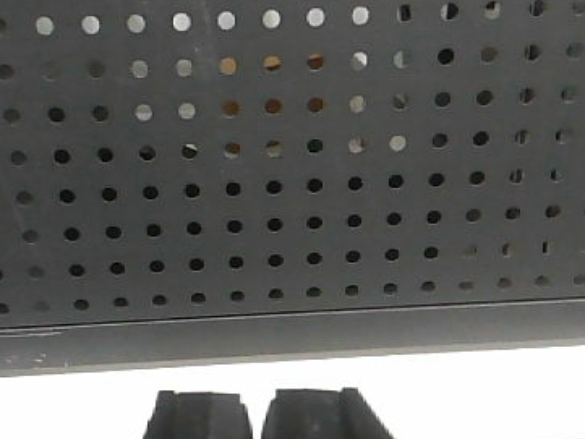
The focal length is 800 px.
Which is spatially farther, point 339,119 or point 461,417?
point 461,417

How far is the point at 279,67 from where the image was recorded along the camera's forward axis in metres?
0.297

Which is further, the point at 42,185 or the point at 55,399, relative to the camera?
the point at 55,399

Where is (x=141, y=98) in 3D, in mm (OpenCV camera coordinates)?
(-56, -45, 296)

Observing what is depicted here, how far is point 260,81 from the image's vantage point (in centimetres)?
29.9

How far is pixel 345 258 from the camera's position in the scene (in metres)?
0.333

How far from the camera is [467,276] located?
0.341m

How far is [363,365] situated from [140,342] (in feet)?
0.320

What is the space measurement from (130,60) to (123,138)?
3.0 cm

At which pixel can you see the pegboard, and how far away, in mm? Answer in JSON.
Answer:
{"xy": [258, 115], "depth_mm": 304}

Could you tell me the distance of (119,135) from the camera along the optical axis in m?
0.301

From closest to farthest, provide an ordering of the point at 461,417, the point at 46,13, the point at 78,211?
the point at 46,13 → the point at 78,211 → the point at 461,417

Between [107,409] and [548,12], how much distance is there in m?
0.233

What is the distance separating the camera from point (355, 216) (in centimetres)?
32.8

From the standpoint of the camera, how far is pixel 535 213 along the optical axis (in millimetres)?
332

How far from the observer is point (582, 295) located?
351mm

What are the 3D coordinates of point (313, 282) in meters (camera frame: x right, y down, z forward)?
(0.009, 0.027, 0.336)

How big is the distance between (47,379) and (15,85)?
0.420 feet
